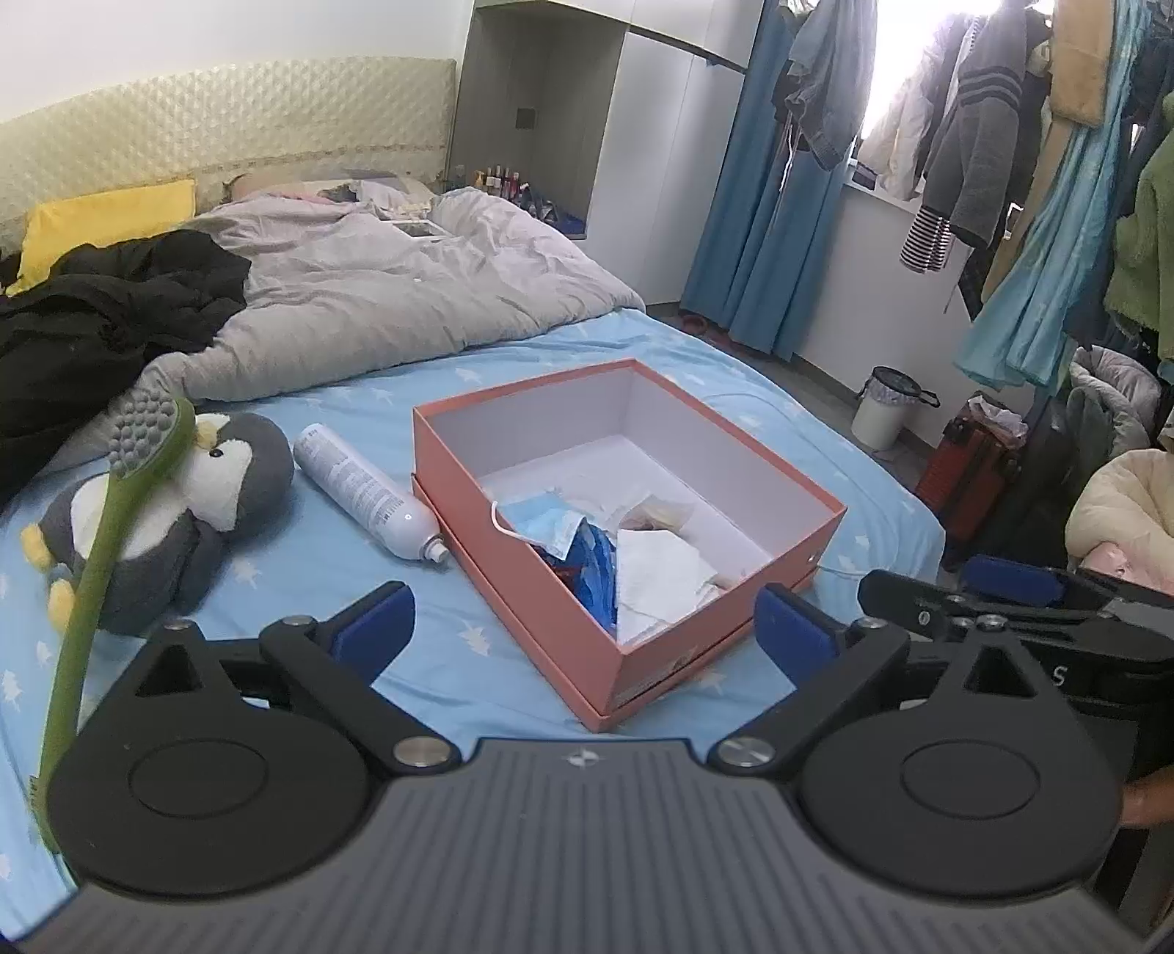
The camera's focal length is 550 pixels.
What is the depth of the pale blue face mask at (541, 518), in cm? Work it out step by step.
True size: about 6.7 cm
Endpoints: (510, 503), (574, 534)
Size in the image = sqrt((574 - 510)^2 + (534 - 503)^2) = 71 px
Depth = focal length * true size / size in the image = 550 * 6.7 / 71 = 51.9 cm
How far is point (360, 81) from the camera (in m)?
1.479
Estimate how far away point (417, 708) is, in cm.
39.8
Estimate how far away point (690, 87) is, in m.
1.846
